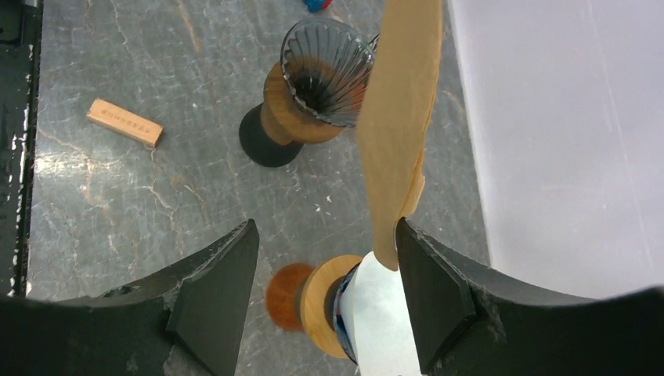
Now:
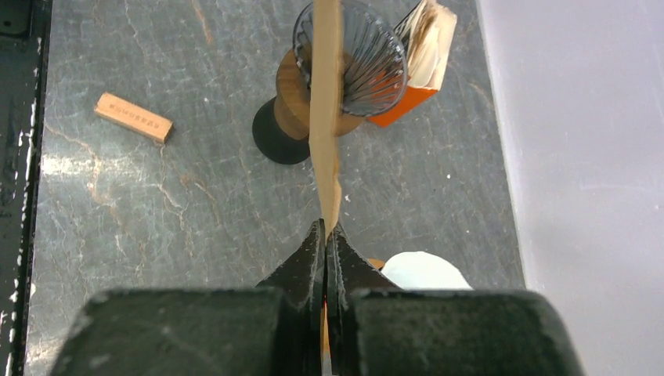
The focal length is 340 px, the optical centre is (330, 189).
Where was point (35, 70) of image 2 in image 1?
[27, 76]
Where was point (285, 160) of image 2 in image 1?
[270, 163]
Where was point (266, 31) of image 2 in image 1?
[252, 40]
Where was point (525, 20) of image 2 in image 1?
[494, 32]
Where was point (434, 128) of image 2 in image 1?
hidden
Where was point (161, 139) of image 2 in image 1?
[152, 143]
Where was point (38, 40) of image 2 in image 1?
[30, 46]
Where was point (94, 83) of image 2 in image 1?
[85, 89]
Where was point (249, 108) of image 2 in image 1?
[236, 113]
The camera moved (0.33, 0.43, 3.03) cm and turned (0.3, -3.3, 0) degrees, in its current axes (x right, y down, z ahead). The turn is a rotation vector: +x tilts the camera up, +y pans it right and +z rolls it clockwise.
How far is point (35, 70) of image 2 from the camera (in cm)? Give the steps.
Same point in image 1: (27, 76)
Lens distortion: small
Corrected for the turn = (27, 76) rotated by (-0.3, 3.3, 0) degrees = (61, 83)
Parallax in x = 61 − 35 = 26 px
Pixels from centre = 61 − 330 = -269 px
Depth = (focal length × move right − pixels from centre × move ahead) / parallax = (340 × 0.33 − (-269) × 3.03) / 26 = (112.2 − (-815.07)) / 26 = 927.27 / 26 = 35.7 cm
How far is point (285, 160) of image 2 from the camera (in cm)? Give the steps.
Same point in image 1: (270, 163)
Lens distortion: small
Corrected for the turn = (270, 163) rotated by (-0.3, 3.3, 0) degrees = (290, 165)
Parallax in x = 290 − 285 = 5 px, too small to triangulate
Depth by eye ≈ 43.8 cm
